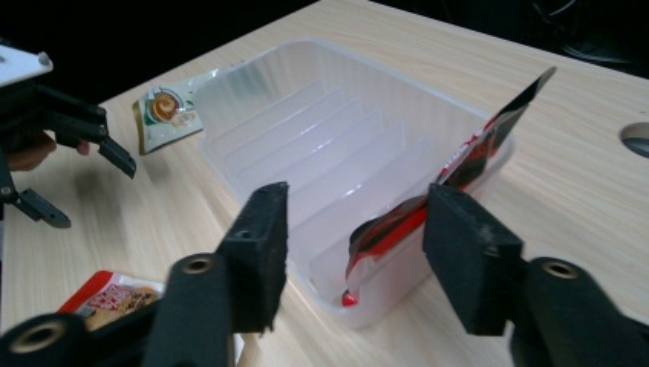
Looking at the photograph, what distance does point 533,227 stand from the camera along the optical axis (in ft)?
0.81

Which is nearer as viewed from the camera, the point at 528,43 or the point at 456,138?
the point at 456,138

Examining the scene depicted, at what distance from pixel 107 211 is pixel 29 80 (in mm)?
135

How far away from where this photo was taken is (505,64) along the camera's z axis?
0.39m

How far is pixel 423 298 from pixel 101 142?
31.2cm

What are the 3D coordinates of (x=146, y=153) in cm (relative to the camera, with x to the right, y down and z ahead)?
(-21.3, -3.6, 39.7)

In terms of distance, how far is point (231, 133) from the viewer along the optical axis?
0.29 meters

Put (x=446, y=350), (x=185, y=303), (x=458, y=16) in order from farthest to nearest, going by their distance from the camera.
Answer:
(x=458, y=16) > (x=446, y=350) > (x=185, y=303)

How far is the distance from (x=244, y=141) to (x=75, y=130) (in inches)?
6.25

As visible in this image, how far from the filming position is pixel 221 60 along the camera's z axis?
0.53m

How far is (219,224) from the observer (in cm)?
30.2

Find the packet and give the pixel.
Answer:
(459, 167)

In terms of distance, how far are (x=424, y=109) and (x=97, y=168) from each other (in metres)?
0.38

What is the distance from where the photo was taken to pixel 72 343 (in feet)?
0.17

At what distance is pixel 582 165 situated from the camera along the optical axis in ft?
0.90

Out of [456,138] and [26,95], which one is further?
[26,95]

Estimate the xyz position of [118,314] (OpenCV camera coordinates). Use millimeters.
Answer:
(-149, 95, 239)

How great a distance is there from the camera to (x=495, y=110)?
338mm
